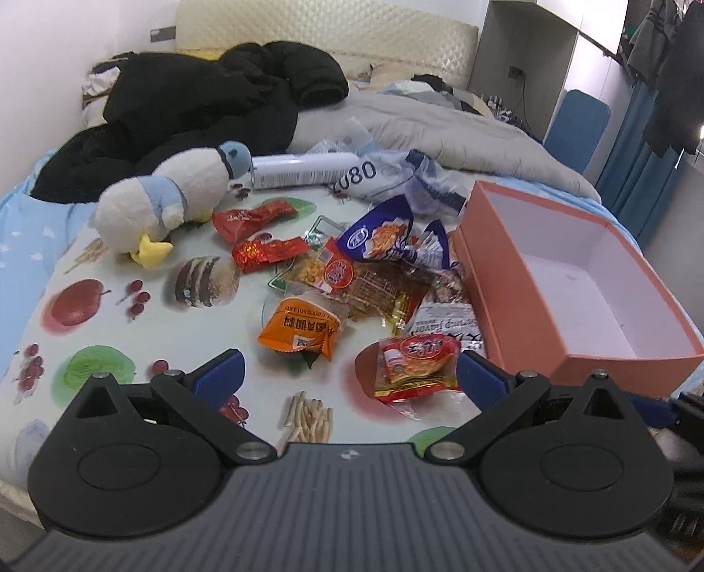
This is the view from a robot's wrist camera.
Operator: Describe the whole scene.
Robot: Colourful snack packets, a plush toy and an empty pink box sit on a white surface printed with food pictures. Behind them is a bed with grey bedding, a puffy black item and a cream padded headboard. Dark gripper jaws with blue parts fill the bottom of the view, and clothes hang at the right.
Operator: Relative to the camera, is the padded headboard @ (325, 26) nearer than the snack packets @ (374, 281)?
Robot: no
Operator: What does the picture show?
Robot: A robot gripper is in front of a bed with snack packets, a plush toy and an open pink box on a food-patterned surface.
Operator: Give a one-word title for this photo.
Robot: Snacks
